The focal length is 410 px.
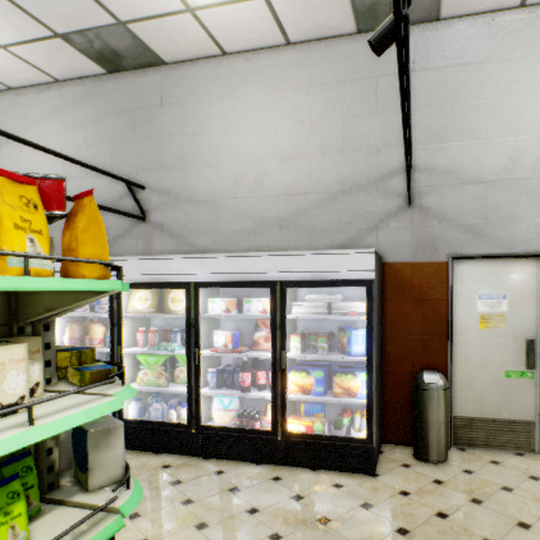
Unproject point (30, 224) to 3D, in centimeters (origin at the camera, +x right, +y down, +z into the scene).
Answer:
(-114, -20, 213)

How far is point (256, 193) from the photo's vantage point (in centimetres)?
552

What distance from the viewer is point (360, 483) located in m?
3.77

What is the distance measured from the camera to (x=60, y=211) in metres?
2.42

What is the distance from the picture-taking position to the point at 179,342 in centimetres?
509

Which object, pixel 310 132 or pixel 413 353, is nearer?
pixel 413 353

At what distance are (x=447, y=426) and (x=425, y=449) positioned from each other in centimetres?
35

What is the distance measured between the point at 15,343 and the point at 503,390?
4700mm

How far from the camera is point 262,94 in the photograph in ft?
18.3

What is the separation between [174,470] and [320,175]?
380 cm

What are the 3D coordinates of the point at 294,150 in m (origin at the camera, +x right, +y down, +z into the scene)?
(0.35, -1.50, 5.37)

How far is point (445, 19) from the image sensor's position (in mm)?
4815

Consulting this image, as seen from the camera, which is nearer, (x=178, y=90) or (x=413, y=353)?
(x=413, y=353)

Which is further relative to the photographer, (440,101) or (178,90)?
(178,90)

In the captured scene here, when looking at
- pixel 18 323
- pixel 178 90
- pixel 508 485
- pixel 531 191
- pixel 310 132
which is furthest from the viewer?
pixel 178 90

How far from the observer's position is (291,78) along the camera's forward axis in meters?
5.44

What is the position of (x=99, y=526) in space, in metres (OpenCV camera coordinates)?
(-0.81, 1.24, 1.96)

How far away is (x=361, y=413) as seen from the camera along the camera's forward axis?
4426 millimetres

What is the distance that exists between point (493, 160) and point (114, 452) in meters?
4.66

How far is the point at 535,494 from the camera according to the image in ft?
11.0

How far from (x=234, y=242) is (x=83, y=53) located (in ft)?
10.3

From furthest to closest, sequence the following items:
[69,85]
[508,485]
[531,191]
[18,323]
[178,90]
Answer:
[69,85]
[178,90]
[531,191]
[508,485]
[18,323]

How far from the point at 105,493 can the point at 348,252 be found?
288 cm
